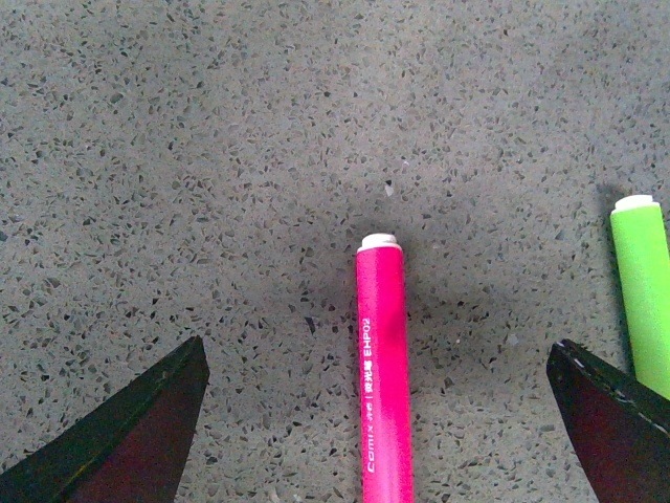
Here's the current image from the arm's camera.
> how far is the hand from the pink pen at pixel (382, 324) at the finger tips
Approximately 28 millimetres.
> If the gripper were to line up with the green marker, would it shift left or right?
The answer is right.
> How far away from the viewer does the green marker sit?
Depth: 142 millimetres.
